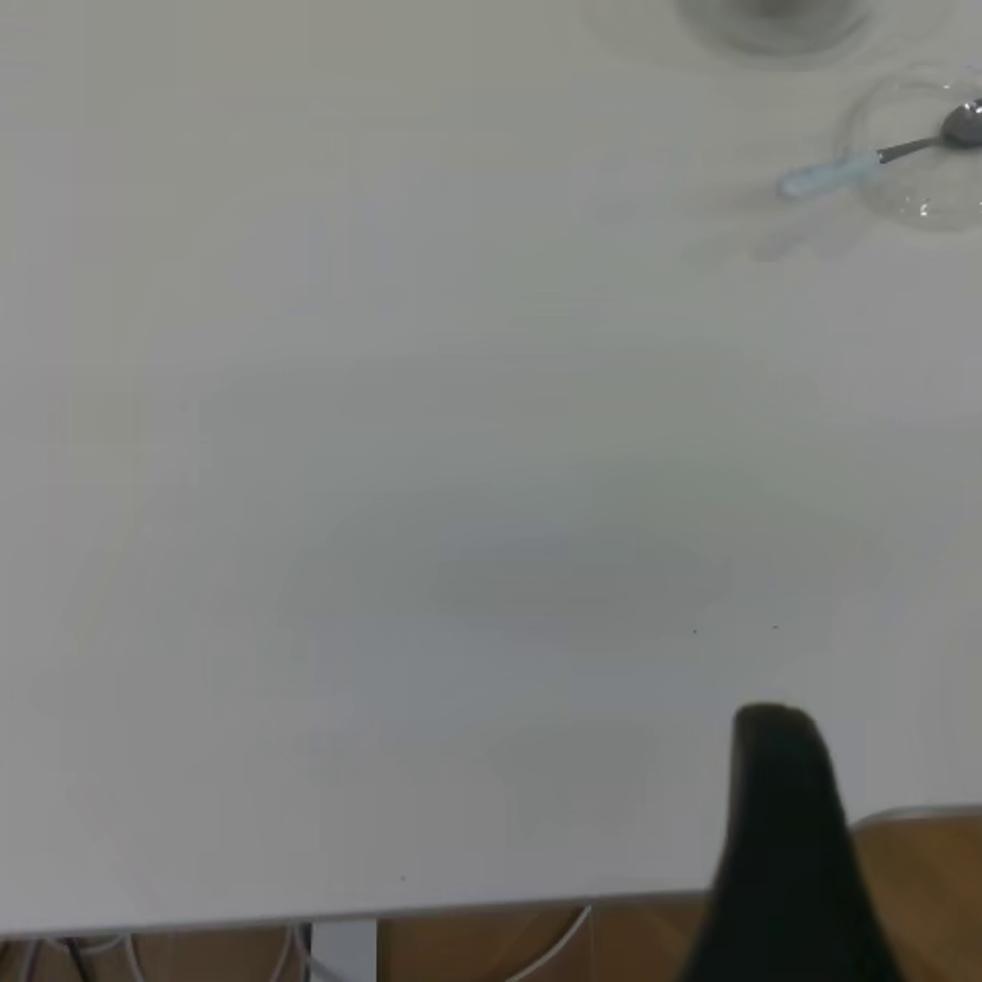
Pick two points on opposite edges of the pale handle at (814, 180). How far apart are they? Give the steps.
Physical size ~ 4.9 cm
Edges: (778, 190), (880, 162)
Size in pixels = sqrt((880 - 778)**2 + (190 - 162)**2) = 106 px
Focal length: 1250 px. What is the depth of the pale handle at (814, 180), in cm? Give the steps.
Distance from the camera = focal length * physical size / size in pixels = 1250 * 4.9 / 106 = 57.8 cm
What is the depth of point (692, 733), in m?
0.474
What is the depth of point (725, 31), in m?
0.622
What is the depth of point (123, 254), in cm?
56.6
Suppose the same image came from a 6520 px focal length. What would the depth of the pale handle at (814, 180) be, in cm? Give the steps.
Distance from the camera = focal length * physical size / size in pixels = 6520 * 4.9 / 106 = 301.4 cm
